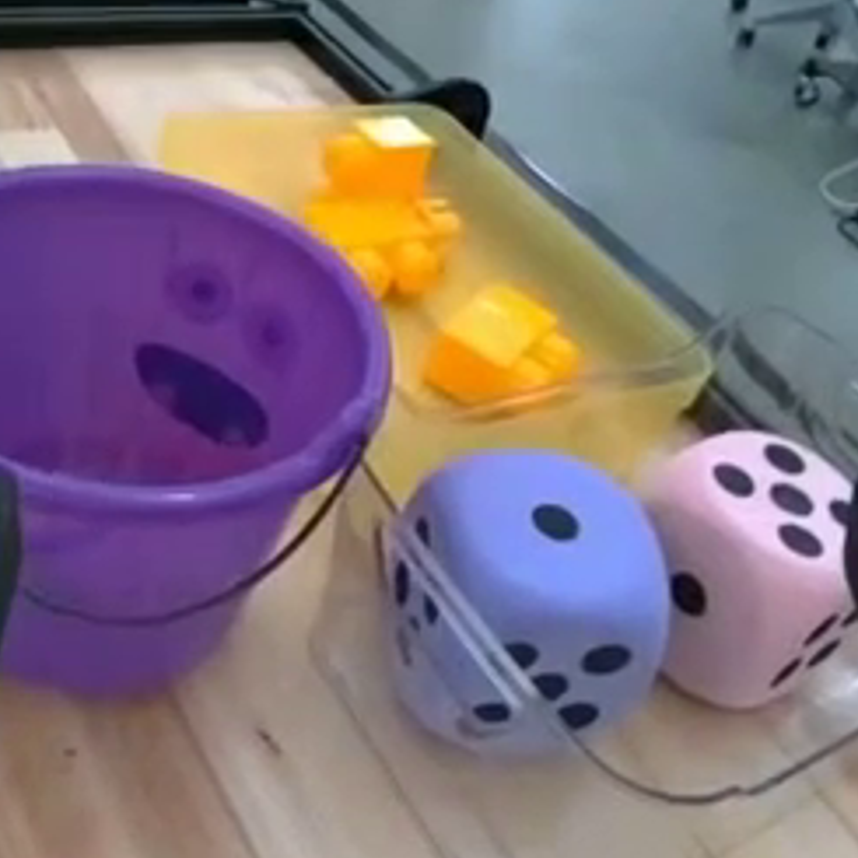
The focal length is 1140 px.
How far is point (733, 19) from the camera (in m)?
3.982
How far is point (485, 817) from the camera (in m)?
0.392
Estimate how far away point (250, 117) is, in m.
0.625
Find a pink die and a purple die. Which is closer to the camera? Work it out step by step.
Pink die: pixel (747, 495), depth ≈ 43.0 cm
Purple die: pixel (530, 527), depth ≈ 38.8 cm
Depths: 38.8 < 43.0
Closer: purple die
